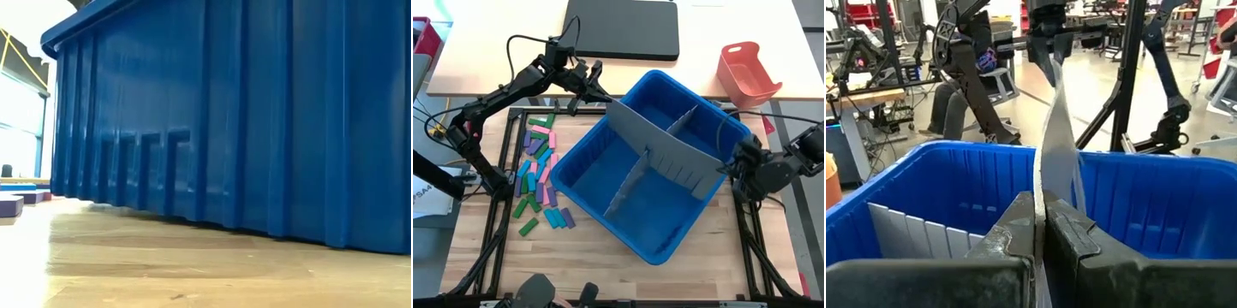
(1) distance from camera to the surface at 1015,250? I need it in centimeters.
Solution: 6.2 centimeters
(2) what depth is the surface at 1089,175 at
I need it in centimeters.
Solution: 39.6 centimeters
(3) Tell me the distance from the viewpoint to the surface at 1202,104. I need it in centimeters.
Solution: 308.4 centimeters
